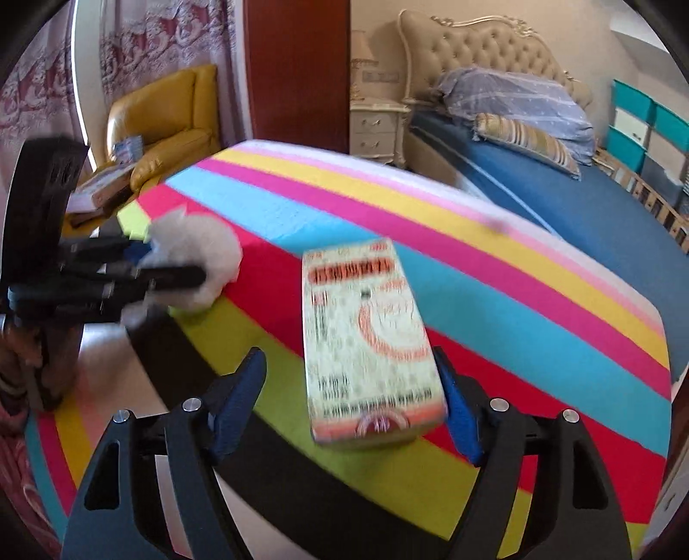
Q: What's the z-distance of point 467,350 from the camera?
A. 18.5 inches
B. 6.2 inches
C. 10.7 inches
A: B.
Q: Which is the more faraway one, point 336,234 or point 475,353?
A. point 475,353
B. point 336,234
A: B.
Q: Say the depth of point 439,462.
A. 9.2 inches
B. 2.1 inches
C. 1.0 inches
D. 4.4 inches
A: D.
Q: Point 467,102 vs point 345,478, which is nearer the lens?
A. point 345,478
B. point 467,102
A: A.
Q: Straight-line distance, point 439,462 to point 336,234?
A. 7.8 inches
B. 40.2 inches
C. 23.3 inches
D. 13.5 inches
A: A.
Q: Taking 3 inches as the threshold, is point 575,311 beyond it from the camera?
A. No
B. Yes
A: B.
